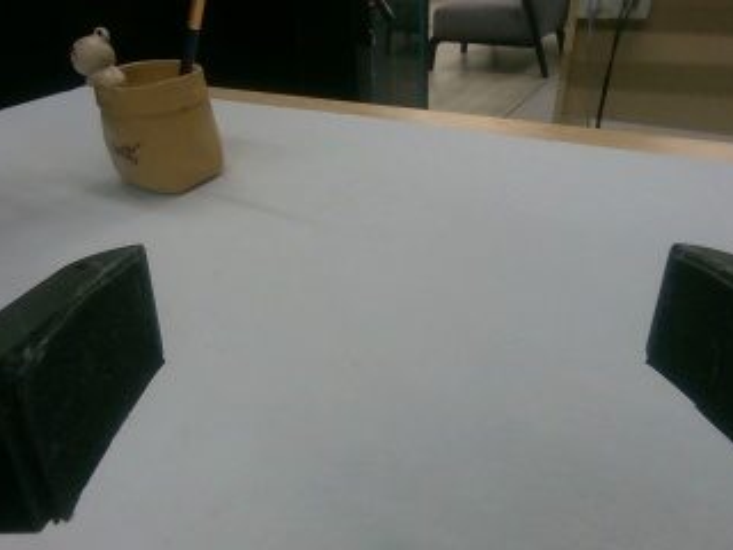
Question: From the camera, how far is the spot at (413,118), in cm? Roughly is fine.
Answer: 53

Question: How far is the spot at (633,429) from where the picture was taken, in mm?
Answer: 173

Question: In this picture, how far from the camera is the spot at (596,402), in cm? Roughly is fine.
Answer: 18

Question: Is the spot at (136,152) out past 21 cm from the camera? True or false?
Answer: True

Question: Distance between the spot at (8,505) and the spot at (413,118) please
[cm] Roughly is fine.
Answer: 52

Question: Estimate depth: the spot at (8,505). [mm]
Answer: 62

